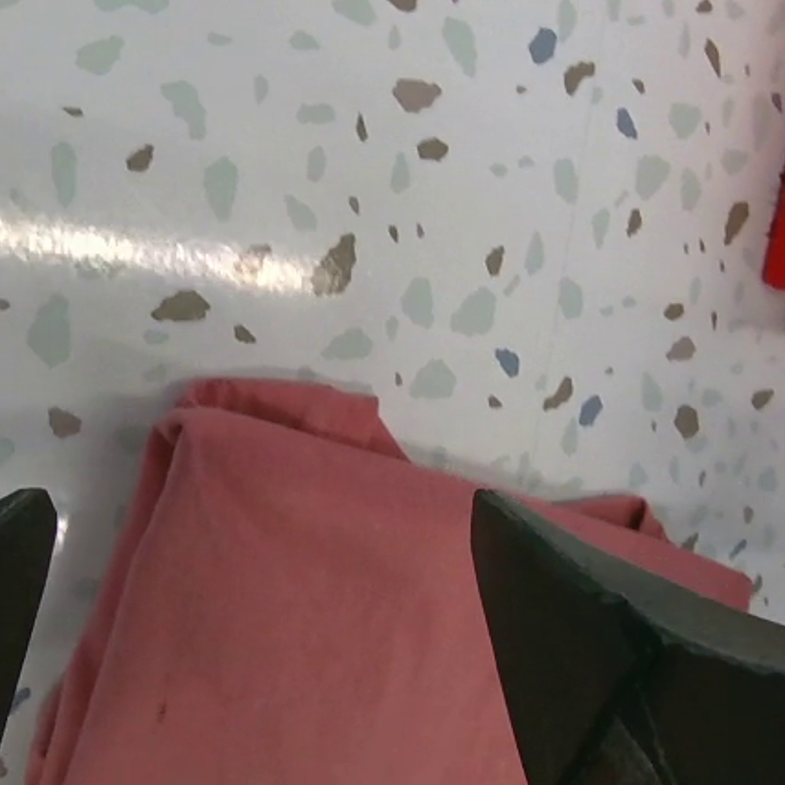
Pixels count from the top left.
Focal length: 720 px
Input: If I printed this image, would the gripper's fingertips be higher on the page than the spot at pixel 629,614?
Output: Yes.
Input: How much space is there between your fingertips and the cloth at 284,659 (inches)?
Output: Around 4.7 in, I'd say.
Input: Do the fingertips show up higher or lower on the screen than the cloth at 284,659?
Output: In the photo, the fingertips appear higher than the cloth at 284,659.
